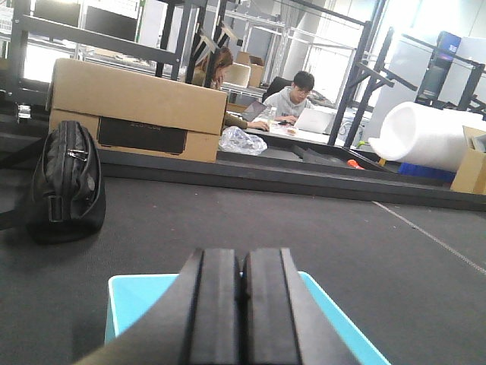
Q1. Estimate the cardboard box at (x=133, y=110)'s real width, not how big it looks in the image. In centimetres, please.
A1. 21.6

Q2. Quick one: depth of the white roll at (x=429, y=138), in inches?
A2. 66.8

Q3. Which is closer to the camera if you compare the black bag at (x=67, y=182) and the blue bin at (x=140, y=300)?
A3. blue bin

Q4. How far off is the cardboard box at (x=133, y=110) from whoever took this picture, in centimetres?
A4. 99.1

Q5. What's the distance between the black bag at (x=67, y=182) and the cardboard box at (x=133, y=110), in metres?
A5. 0.369

